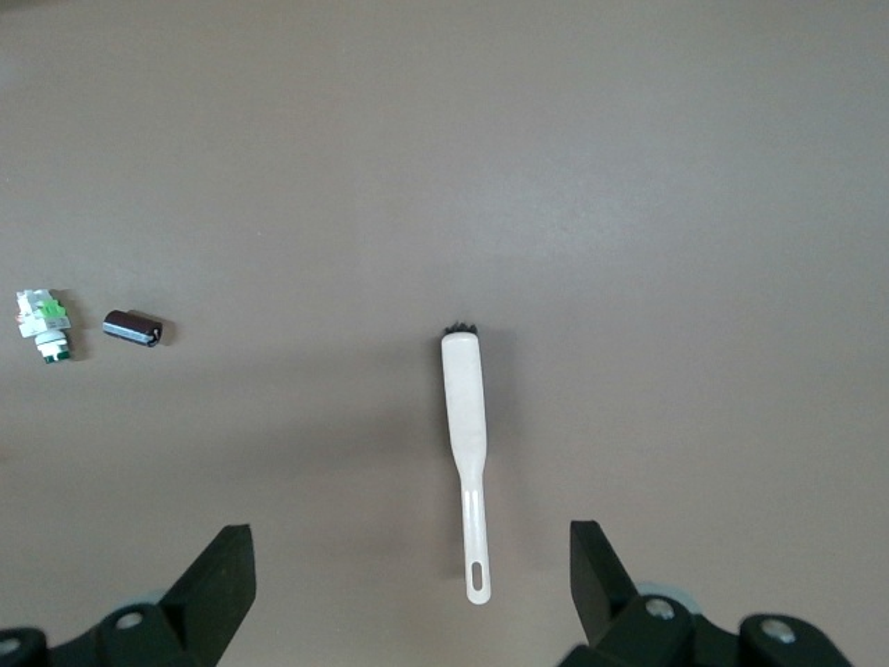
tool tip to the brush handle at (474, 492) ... 405 mm
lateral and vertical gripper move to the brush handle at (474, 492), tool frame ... right 41 mm; down 146 mm
